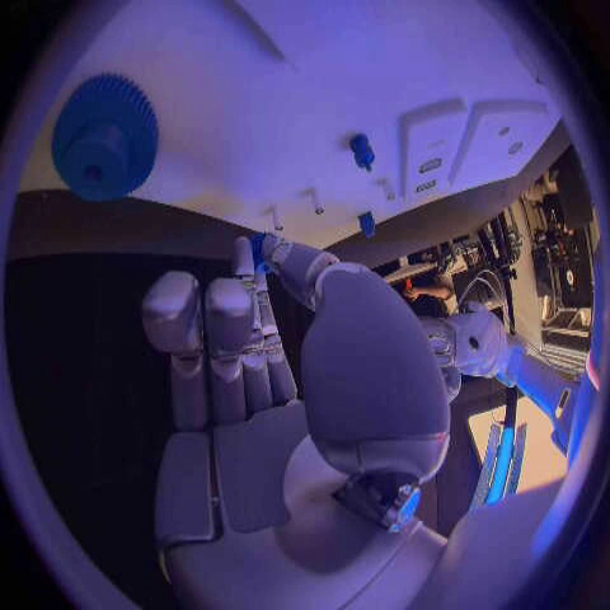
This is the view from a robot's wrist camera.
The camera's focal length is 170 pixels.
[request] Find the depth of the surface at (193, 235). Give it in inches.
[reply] 6.3
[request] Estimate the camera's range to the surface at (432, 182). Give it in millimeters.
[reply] 135
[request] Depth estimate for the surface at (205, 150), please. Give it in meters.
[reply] 0.076
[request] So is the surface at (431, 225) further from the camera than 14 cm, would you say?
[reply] Yes.
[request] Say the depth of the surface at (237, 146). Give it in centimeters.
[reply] 8.3
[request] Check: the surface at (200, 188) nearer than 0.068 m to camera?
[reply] No.
